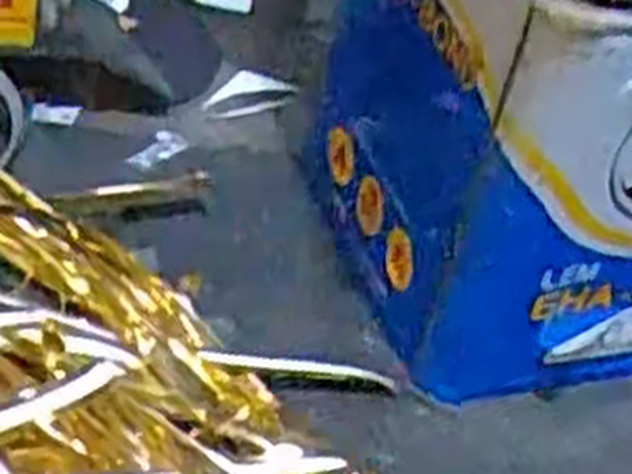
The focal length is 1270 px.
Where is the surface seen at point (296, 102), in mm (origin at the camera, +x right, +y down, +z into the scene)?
(-14, -98, 922)

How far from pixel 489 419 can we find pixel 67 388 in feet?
0.94

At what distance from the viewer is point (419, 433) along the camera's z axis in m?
0.71

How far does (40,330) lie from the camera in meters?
0.63

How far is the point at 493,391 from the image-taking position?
2.419 feet

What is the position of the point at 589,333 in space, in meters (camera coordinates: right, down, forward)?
(0.155, 0.055, 0.721)

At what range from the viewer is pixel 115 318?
676mm

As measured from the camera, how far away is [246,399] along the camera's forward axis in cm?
67.9

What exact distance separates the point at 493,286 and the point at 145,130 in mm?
283

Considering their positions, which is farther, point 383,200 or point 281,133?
point 281,133

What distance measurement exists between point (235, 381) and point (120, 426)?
0.09 meters

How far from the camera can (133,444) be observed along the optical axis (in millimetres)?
613

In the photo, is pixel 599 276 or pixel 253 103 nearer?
pixel 599 276

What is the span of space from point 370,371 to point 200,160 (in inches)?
8.30

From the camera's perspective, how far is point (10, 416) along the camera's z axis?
507 millimetres

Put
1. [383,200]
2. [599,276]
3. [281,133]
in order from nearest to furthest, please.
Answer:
[599,276] < [383,200] < [281,133]

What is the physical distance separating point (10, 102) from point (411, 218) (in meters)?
0.26

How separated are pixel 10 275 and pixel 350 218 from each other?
8.67 inches

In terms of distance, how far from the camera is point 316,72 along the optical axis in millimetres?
932

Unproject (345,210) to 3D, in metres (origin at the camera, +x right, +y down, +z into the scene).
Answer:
(0.018, -0.017, 0.796)

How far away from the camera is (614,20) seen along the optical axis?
59.4 centimetres

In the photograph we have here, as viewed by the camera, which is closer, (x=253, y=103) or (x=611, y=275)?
(x=611, y=275)

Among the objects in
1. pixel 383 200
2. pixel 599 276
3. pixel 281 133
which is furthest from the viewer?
pixel 281 133
